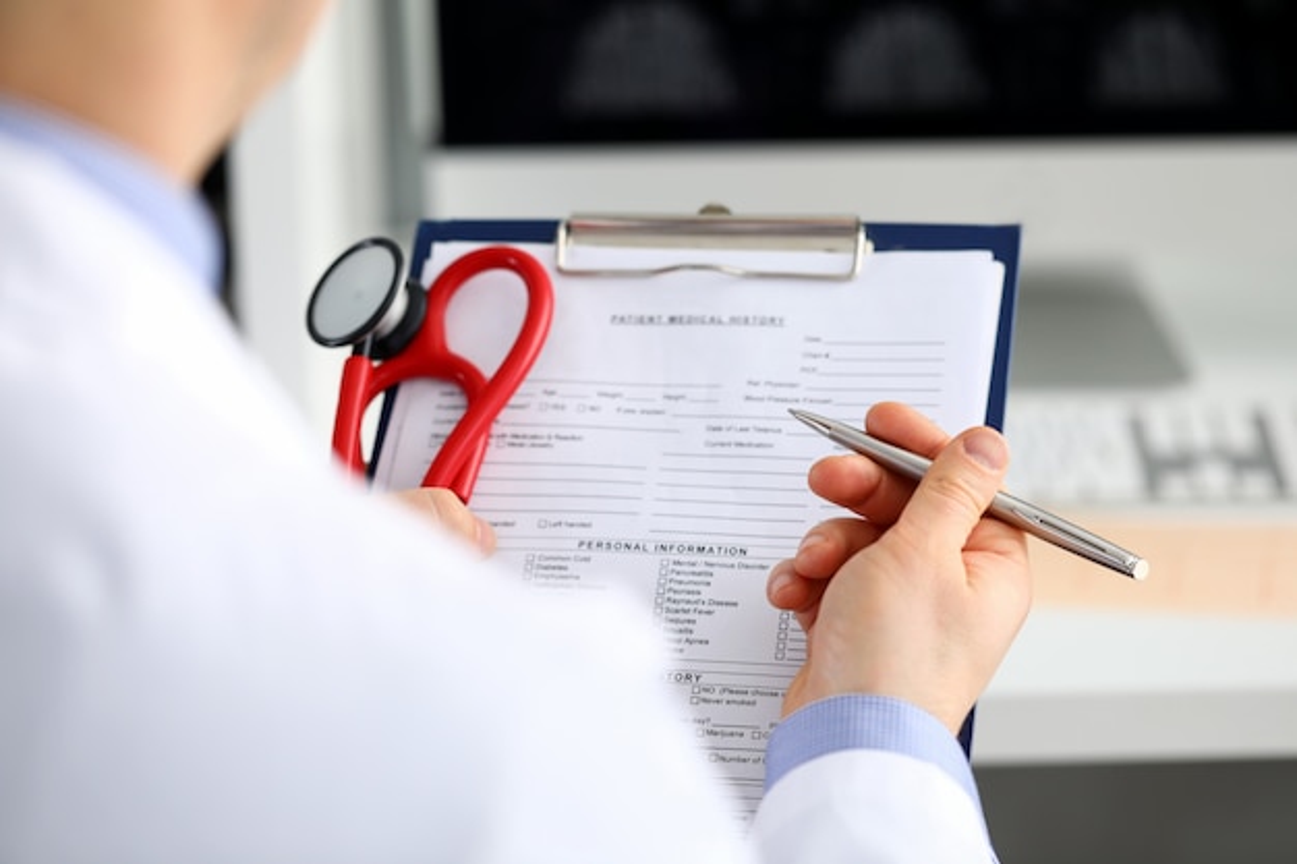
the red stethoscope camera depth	1011 mm
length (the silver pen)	134 mm
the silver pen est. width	8 mm
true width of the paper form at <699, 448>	213 mm
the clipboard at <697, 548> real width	255 mm
